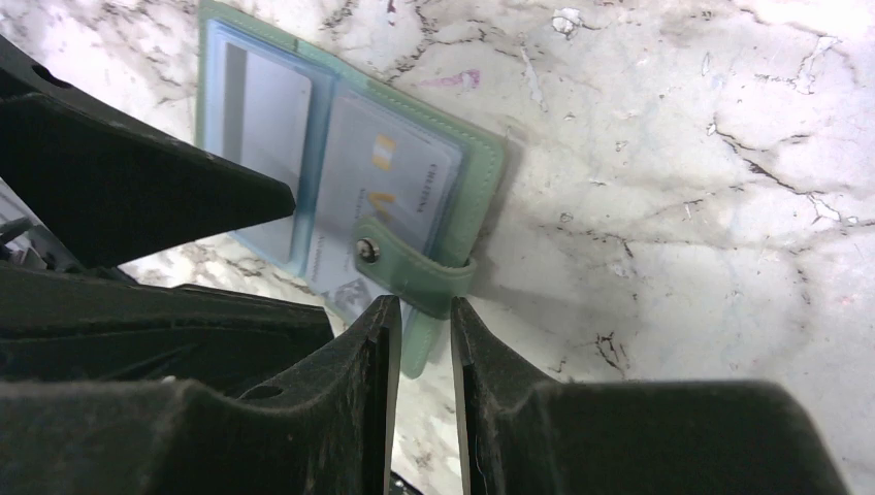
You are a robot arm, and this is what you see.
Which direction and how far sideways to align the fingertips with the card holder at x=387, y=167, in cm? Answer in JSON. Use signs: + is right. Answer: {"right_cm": -1.3}
